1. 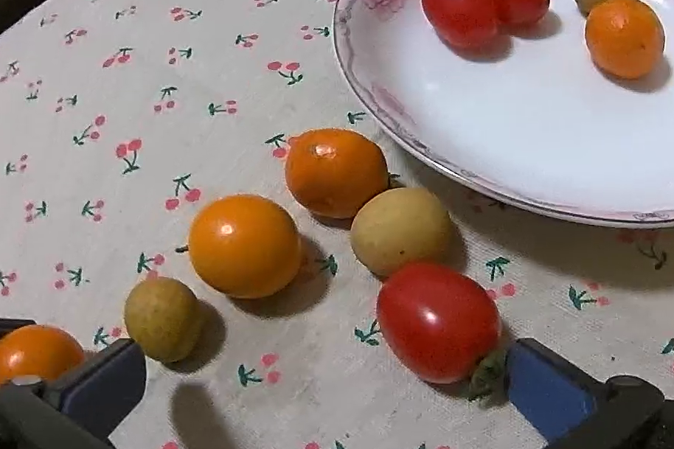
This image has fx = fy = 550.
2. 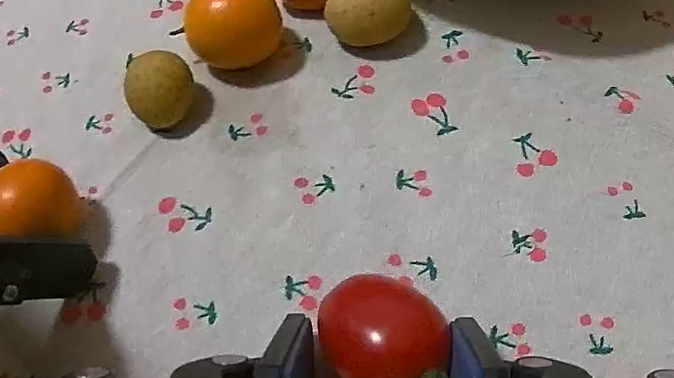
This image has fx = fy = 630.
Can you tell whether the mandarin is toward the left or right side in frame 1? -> Right
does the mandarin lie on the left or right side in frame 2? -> Left
